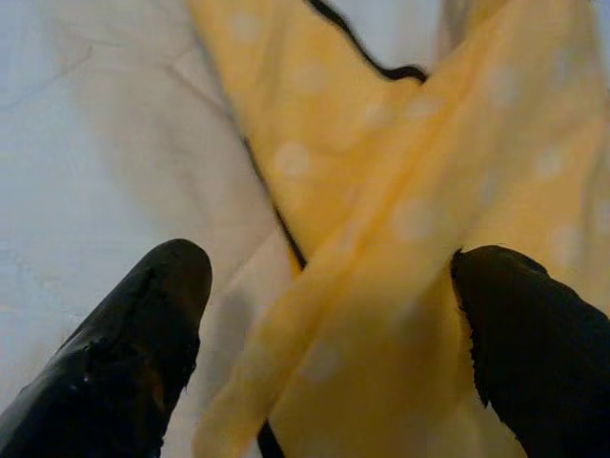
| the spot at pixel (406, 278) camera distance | 0.098 metres. |
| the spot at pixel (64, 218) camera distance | 0.154 metres. |
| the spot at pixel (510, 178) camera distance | 0.109 metres. |
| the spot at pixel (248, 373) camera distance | 0.096 metres. |
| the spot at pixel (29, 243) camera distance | 0.148 metres. |
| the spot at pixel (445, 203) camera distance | 0.100 metres. |
